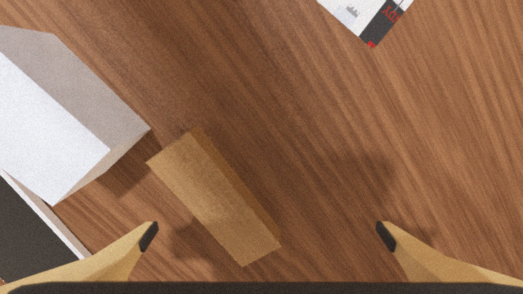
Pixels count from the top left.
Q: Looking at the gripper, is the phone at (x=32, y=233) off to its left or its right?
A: left
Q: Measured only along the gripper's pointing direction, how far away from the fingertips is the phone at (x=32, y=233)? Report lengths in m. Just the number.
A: 0.034
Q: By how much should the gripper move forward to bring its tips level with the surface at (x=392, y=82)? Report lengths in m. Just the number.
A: 0.046
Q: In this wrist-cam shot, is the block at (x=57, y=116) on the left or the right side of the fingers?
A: left
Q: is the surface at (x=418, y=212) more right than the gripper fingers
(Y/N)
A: Y
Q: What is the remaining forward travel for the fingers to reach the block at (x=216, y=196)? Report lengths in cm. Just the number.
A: 2.5
